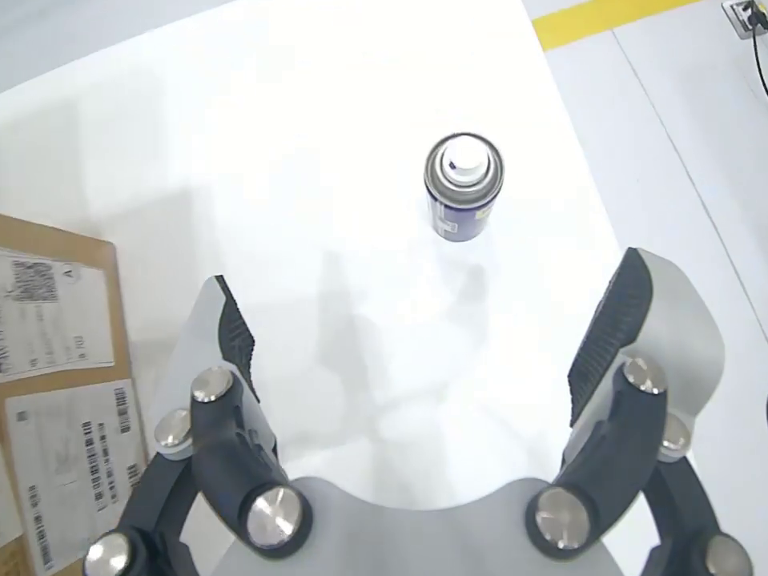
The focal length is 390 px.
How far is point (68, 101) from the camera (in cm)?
33.0
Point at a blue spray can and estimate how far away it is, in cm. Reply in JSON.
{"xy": [463, 184], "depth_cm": 20.1}
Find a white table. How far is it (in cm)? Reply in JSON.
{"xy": [255, 133], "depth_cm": 31.7}
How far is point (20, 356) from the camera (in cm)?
21.4
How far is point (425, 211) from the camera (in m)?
0.301
